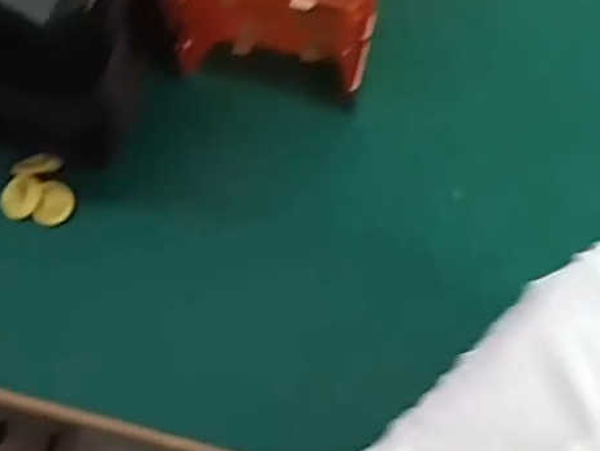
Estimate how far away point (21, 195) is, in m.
0.334
